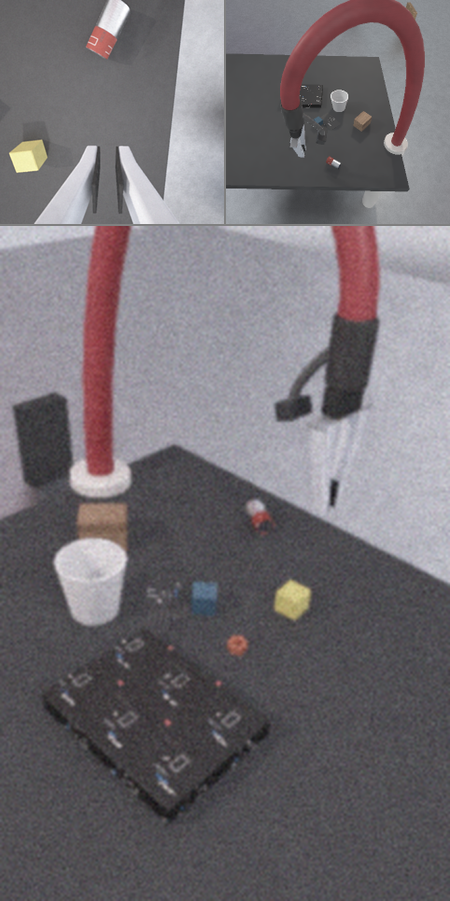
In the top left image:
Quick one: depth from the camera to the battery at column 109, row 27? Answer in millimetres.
134 millimetres
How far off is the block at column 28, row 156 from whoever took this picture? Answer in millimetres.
171 millimetres
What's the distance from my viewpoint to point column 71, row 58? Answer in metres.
0.166 metres
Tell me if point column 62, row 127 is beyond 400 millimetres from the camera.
No
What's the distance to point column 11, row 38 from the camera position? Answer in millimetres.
159 millimetres
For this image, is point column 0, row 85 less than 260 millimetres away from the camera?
Yes
